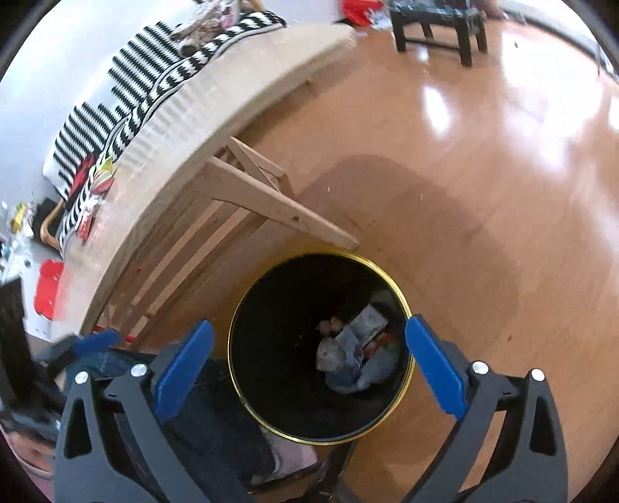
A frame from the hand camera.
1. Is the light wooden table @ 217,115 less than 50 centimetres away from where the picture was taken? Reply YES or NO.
YES
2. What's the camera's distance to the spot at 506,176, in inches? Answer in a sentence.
The spot at 506,176 is at a depth of 18.8 inches.
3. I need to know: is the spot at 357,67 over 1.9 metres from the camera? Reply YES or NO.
NO
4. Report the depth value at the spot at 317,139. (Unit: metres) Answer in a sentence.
The camera sees the spot at 317,139 at a depth of 0.795 metres.
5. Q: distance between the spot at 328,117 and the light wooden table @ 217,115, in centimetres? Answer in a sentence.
The estimated distance from the light wooden table @ 217,115 to the spot at 328,117 is 75.0 centimetres.
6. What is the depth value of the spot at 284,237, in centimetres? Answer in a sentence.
In camera coordinates, the spot at 284,237 has a depth of 68.6 centimetres.
